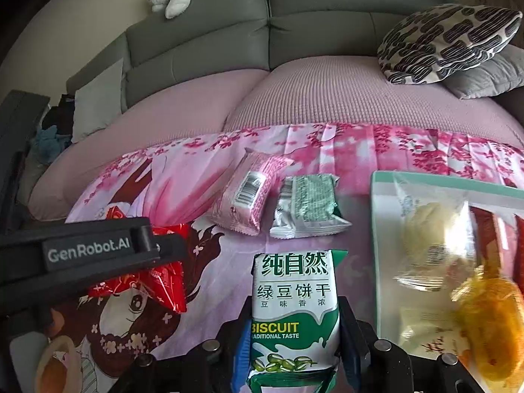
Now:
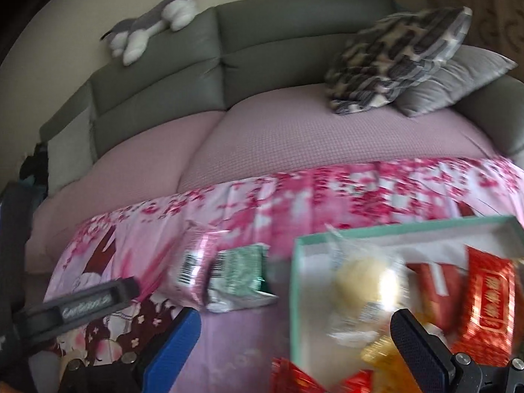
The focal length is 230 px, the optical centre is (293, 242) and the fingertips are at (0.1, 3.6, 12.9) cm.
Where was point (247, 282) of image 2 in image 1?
[321, 205]
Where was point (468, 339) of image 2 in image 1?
out of view
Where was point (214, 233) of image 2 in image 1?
[278, 159]
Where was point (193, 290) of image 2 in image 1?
[252, 213]
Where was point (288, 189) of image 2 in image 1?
[350, 136]
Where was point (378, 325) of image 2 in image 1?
[443, 269]
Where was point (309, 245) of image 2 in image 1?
[381, 182]
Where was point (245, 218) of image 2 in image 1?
[307, 155]
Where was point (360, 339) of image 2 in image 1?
[425, 282]
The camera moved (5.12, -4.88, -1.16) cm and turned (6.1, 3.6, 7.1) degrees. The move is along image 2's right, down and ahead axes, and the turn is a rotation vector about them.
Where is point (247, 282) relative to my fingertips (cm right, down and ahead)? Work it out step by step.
Match in image 1: (321, 205)
Lens distortion: small
Without the rotation = (321, 205) rotated by (-6.1, -3.6, -7.1) degrees = (303, 228)
Parallax in x = 303 − 247 = 56 px
Pixels from centre = 303 − 293 = 10 px
Depth = (focal length × move right − pixels from centre × move ahead) ÷ parallax = (230 × 5.12 − 10 × (-1.16)) ÷ 56 = (1177.6 − (-11.6)) ÷ 56 = 1189.2 ÷ 56 = 21.2 cm
Right of the camera ≈ -4.4 cm
Down from the camera ≈ 3.8 cm
Offset = (right, down, depth) − fingertips = (-4.4, 3.8, 21.2) − (0.1, 3.6, 12.9) = (-4.5, 0.2, 8.3) cm
Between the fingers? no
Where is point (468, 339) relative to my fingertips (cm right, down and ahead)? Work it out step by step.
Match in image 1: out of view, so can't triangulate
Estimated depth ≈ 12.3 cm
Right of the camera ≈ 13.1 cm
Down from the camera ≈ 7.3 cm
Offset = (right, down, depth) − fingertips = (13.1, 7.3, 12.3) − (0.1, 3.6, 12.9) = (13.0, 3.7, -0.6) cm
Between the fingers? no
